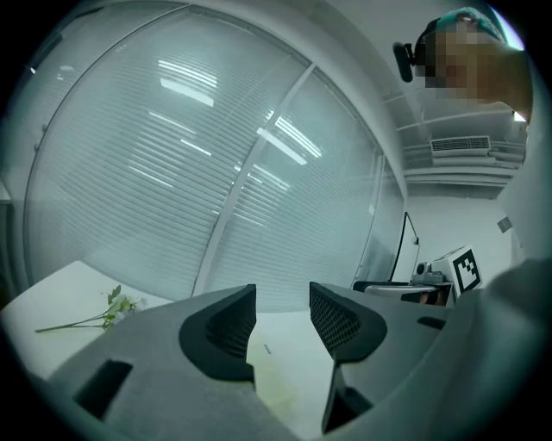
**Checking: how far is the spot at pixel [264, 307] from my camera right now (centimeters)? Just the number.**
60.2

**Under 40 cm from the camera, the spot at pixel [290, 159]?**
No

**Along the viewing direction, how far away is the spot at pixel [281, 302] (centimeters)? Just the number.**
65.5

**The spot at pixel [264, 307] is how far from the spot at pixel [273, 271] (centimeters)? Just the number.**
21.2

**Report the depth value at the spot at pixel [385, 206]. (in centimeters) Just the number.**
118.1

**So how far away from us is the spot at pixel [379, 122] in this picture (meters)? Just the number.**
1.047

